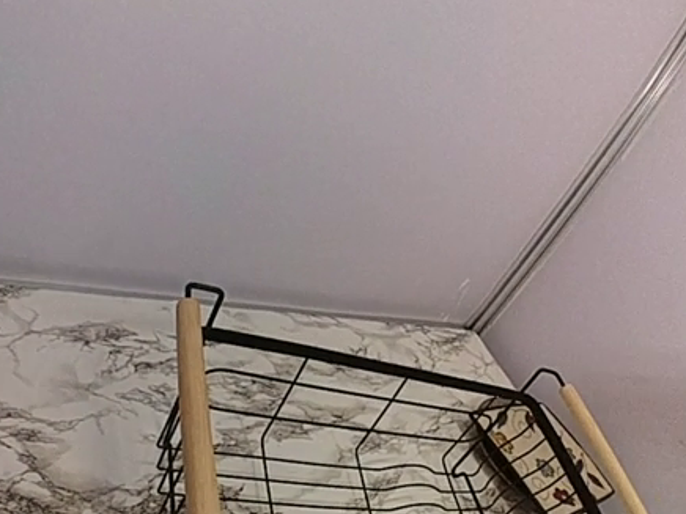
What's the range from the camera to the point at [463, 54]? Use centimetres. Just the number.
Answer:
64.5
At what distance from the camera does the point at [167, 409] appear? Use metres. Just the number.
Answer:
0.527
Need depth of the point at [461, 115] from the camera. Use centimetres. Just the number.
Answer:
71.0
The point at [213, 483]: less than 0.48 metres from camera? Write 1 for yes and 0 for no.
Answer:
1
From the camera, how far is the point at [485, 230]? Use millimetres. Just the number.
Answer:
892
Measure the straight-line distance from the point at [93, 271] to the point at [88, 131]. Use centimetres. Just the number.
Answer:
19.0
